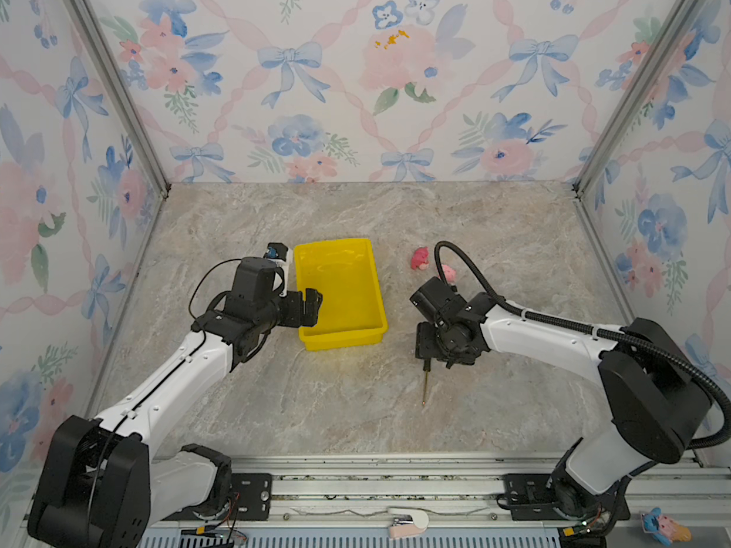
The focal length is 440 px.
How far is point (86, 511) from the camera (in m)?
0.42
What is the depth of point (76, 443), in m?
0.42
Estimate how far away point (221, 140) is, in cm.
114.4
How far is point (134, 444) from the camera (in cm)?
42.4
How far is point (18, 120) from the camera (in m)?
0.70
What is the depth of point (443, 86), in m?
1.03
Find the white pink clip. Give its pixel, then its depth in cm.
(407, 522), 71.7 cm
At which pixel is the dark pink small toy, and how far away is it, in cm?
(420, 259), 103.0 cm
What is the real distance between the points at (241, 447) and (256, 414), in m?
0.06
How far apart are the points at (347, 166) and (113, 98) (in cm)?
58.9
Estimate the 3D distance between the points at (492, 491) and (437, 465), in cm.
10.0
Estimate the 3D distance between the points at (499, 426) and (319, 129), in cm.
78.2
